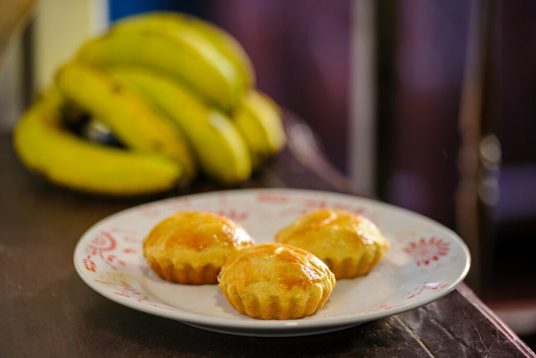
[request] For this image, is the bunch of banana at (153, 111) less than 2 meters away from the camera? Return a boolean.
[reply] True
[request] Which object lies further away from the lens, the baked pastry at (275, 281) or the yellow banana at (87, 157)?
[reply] The yellow banana
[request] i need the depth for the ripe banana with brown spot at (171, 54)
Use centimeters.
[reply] 82.0 centimeters
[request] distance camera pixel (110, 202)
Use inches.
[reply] 29.5 inches
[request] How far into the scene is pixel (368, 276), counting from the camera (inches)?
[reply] 22.4 inches
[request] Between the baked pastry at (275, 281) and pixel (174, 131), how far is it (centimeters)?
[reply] 31.6 centimeters
